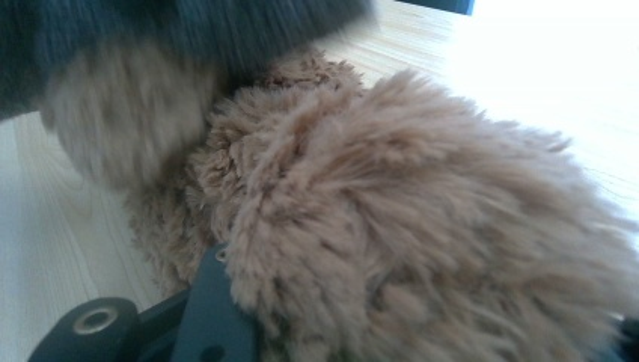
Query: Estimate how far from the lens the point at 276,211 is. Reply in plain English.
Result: Along the camera's viewing axis, the point at 276,211 is 3 inches out.
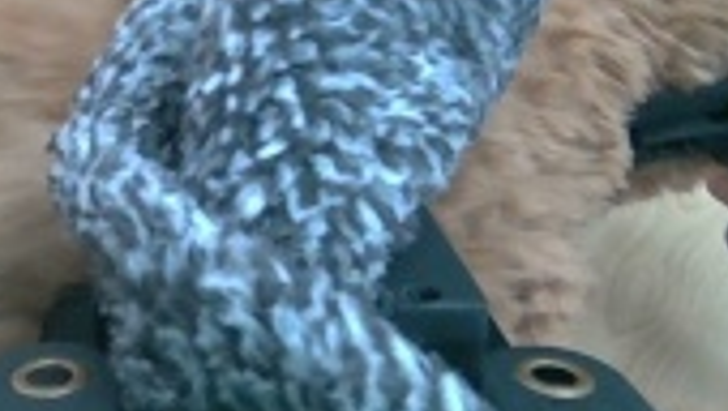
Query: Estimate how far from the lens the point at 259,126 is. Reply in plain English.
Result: Along the camera's viewing axis, the point at 259,126 is 3 inches out.
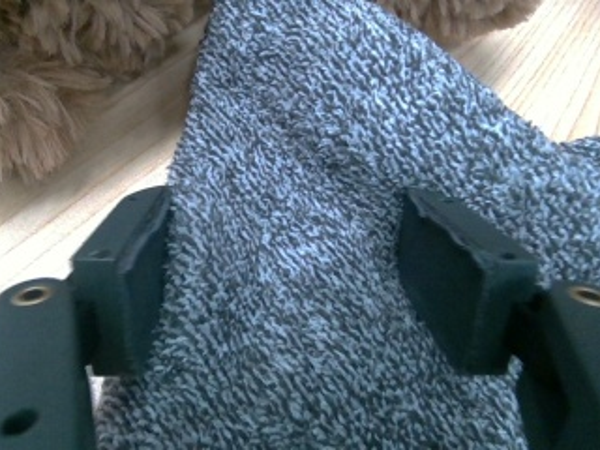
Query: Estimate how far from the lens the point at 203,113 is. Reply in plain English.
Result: Along the camera's viewing axis, the point at 203,113 is 4 inches out.
